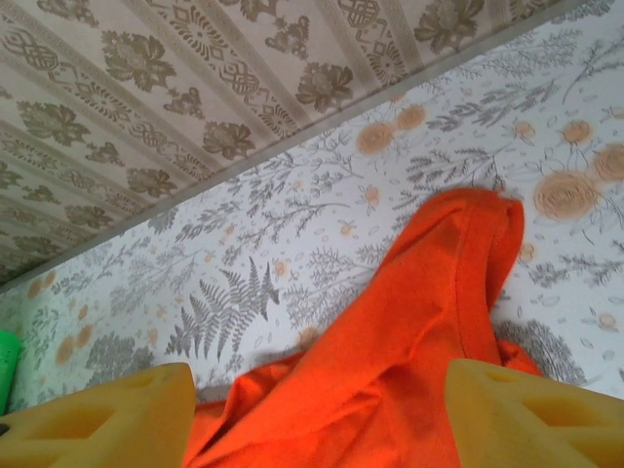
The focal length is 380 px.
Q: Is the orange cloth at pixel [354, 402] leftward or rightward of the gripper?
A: Right.
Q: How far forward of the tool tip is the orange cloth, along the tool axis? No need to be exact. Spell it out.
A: Five inches.
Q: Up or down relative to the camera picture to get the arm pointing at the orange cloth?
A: Down.
